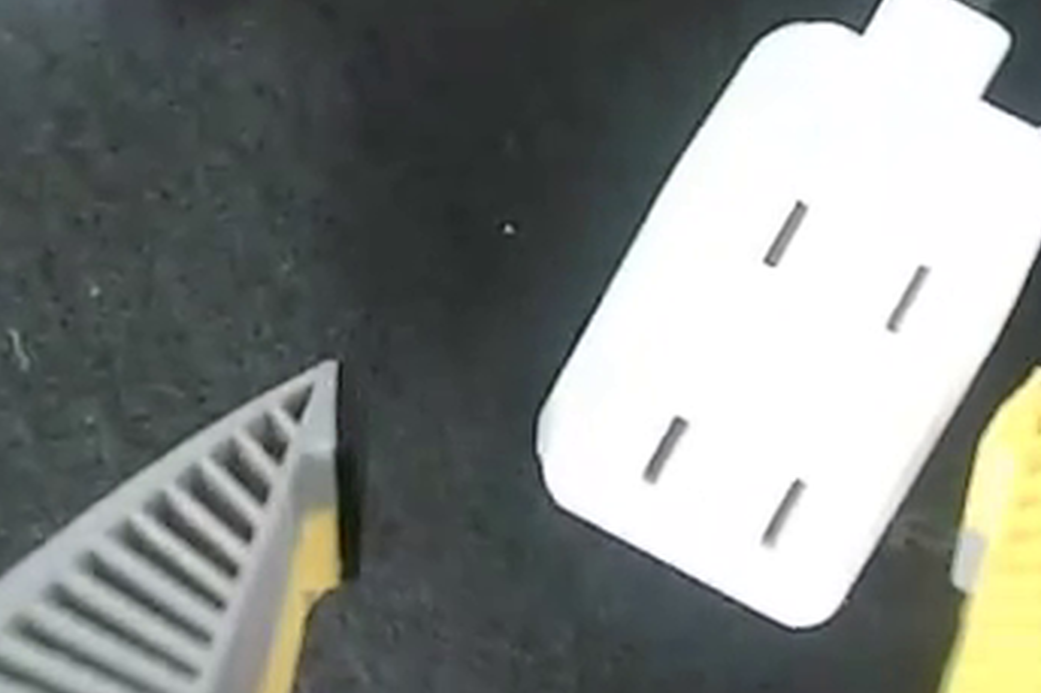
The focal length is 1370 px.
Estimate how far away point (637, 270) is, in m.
0.121
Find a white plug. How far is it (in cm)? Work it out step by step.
Position in the image: (809, 301)
Edges: (664, 560), (970, 10)
Size in the image = sqrt((970 - 664)^2 + (560 - 10)^2) = 629 px
Physical size: about 5.5 cm
Depth = focal length * physical size / size in the image = 1370 * 5.5 / 629 = 12.0 cm
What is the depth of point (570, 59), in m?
0.139
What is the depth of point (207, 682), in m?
0.091
